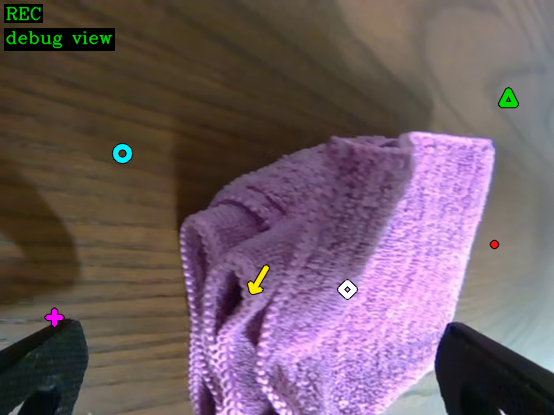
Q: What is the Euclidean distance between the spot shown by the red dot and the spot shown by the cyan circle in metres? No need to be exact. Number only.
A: 0.34
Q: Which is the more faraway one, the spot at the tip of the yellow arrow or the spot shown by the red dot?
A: spot shown by the red dot
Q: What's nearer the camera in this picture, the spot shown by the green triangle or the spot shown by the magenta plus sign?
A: spot shown by the magenta plus sign
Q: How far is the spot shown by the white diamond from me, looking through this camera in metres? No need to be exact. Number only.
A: 0.12
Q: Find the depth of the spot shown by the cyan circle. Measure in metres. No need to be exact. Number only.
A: 0.11
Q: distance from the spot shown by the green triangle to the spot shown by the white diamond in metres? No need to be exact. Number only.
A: 0.26
